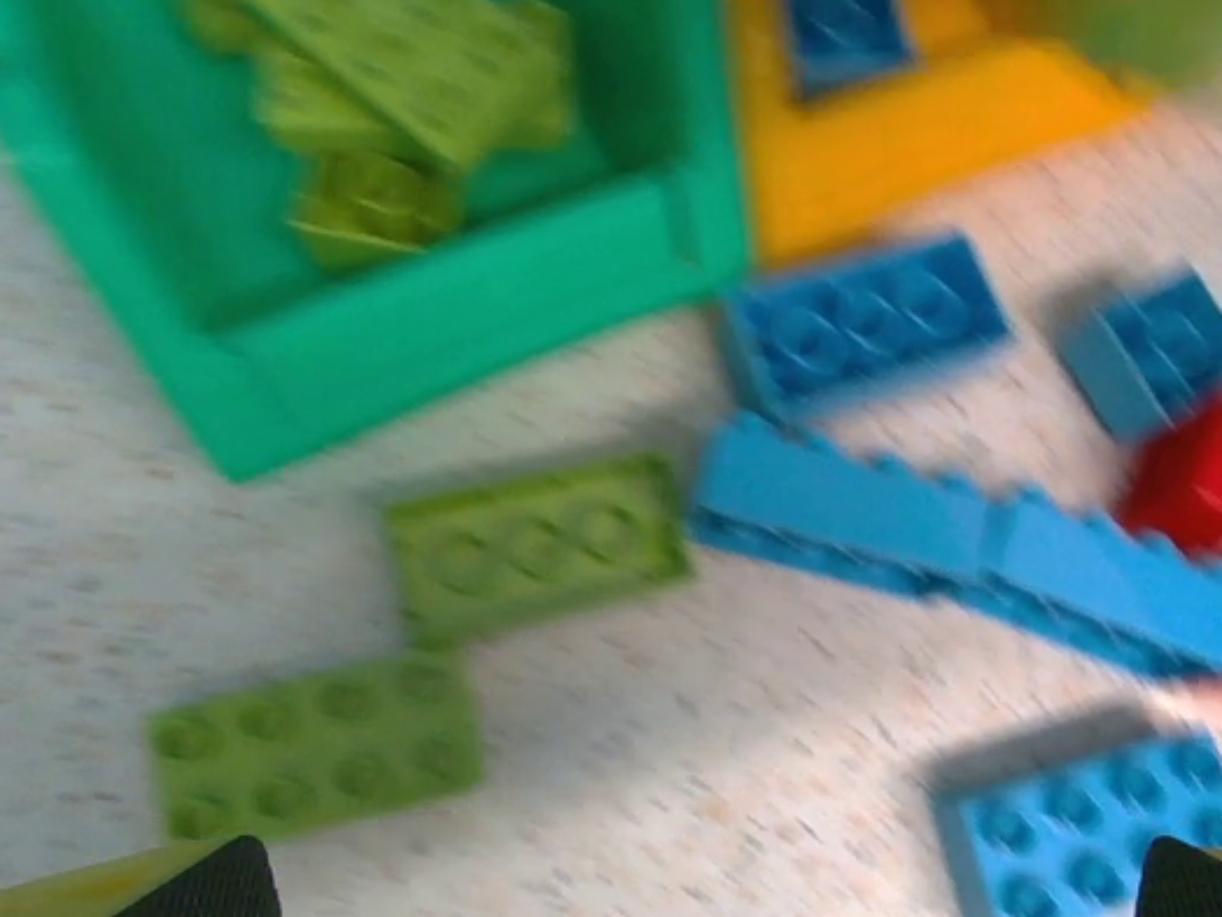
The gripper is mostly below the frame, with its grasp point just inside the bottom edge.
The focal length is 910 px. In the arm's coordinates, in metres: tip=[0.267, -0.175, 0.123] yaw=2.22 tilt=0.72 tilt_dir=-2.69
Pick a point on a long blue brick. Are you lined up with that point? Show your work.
Long blue brick: at (975, 549)
Going straight down, the gripper lands at: (623, 829)
Gap right in the image ≈ 0.071 m
Gap up in the image ≈ 0.059 m
Image right, in the arm's axes = (cos(yaw), sin(yaw)) = (cos(2.22), sin(2.22)) = (-0.605, 0.797)
Image up, in the arm's axes = (-sin(yaw), cos(yaw)) = (-0.797, -0.605)
Move = gap right × image right + gap up × image up = 0.071 × (-0.605, 0.797) + 0.059 × (-0.797, -0.605) = (-0.090, 0.021) m
Goal = tip + move = (0.267, -0.175) + (-0.090, 0.021) = (0.177, -0.154) m
Distance to move = √((-0.090)² + 0.021²) = 0.092 m
Lined up (within 0.02 m)? 0.092 ≥ 0.02, so no
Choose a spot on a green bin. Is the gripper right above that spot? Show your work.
Green bin: at (486, 292)
Going straight down, the gripper lands at: (623, 829)
Gap right in the image ≈ -0.034 m
Gap up in the image ≈ 0.105 m
Image right, in the arm's axes = (cos(yaw), sin(yaw)) = (cos(2.22), sin(2.22)) = (-0.605, 0.797)
Image up, in the arm's axes = (-sin(yaw), cos(yaw)) = (-0.797, -0.605)
Move = gap right × image right + gap up × image up = -0.034 × (-0.605, 0.797) + 0.105 × (-0.797, -0.605) = (-0.063, -0.091) m
Goal = tip + move = (0.267, -0.175) + (-0.063, -0.091) = (0.204, -0.266) m
Distance to move = √((-0.063)² + (-0.091)²) = 0.111 m
Lined up (within 0.02 m)? 0.111 ≥ 0.02, so no
